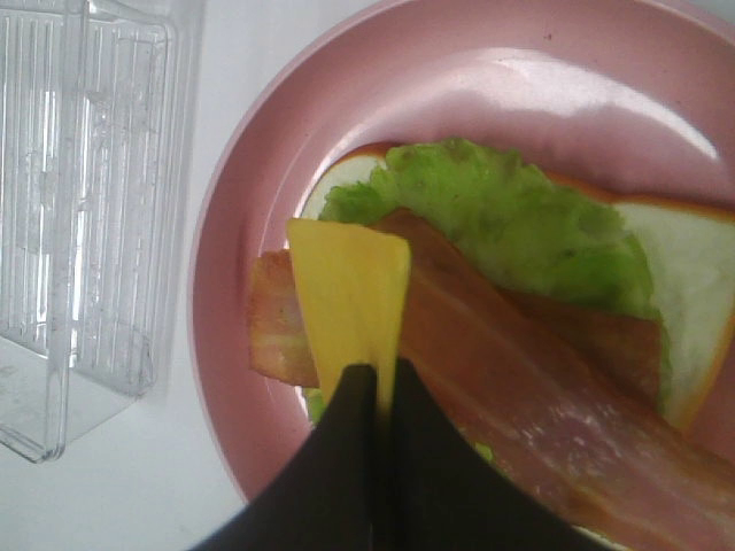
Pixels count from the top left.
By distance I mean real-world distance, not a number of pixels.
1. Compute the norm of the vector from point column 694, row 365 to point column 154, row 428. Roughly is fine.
23 cm
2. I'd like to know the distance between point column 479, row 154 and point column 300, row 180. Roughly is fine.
7 cm
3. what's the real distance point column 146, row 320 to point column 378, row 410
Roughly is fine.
20 cm
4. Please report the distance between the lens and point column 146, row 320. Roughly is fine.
27 cm
